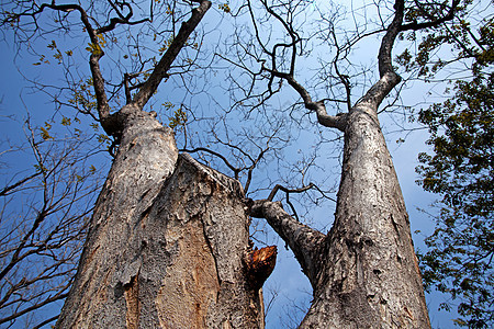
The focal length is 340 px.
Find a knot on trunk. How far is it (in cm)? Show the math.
Position in the image: (260, 265)
Edge pixels: (253, 287), (269, 246)
Size in the image = sqrt((269 - 253)^2 + (287 - 246)^2) = 44 px
True size: about 25.0 cm
Depth = focal length * true size / size in the image = 340 * 25.0 / 44 = 193.2 cm
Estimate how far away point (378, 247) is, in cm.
192.7
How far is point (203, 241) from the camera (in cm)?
188.4
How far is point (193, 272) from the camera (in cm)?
178.4
